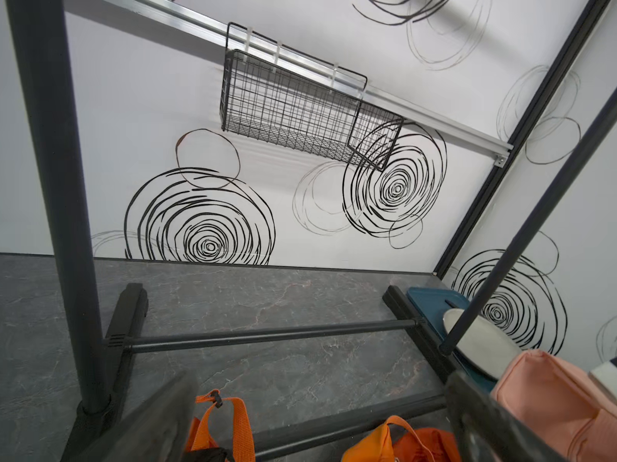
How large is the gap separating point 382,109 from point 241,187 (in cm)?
34.3

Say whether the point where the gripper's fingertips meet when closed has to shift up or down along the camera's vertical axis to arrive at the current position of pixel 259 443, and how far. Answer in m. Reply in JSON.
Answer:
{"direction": "down", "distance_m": 0.185}

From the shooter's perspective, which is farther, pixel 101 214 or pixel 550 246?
pixel 550 246

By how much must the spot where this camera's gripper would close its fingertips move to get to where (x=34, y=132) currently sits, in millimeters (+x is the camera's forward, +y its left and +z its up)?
(70, 170, 107)

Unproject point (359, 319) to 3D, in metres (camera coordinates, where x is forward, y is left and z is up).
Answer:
(0.576, -0.116, -0.188)

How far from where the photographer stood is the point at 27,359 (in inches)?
13.59

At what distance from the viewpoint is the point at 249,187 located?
59.0cm

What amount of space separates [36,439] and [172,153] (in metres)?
0.42

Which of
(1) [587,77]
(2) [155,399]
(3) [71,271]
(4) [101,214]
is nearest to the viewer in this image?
(2) [155,399]

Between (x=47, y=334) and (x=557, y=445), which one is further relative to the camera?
(x=47, y=334)

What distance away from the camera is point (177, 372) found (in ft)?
1.24

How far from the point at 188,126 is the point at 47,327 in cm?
36.4

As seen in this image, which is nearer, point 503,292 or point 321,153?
point 321,153

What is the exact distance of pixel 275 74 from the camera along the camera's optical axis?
1.515 ft

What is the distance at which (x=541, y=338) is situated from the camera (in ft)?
2.05

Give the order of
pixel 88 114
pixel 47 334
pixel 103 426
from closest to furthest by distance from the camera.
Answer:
pixel 103 426, pixel 47 334, pixel 88 114

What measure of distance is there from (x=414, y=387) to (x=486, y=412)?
477 mm

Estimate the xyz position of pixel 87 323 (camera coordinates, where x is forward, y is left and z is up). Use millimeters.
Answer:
(234, 192, -75)

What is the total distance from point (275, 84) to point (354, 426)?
0.53 m

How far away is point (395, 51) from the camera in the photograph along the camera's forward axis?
526 mm

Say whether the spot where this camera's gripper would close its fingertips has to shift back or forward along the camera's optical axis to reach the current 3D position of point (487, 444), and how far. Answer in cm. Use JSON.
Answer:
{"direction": "back", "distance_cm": 2.6}

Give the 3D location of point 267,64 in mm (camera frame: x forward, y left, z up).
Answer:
(442, 68, 264)

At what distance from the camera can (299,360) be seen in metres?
0.45

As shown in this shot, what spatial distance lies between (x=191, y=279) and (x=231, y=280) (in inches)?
3.12

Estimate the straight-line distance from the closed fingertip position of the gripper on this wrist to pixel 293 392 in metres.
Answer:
0.35

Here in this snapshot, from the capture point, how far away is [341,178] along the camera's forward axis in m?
0.64

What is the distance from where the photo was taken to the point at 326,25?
0.47 meters
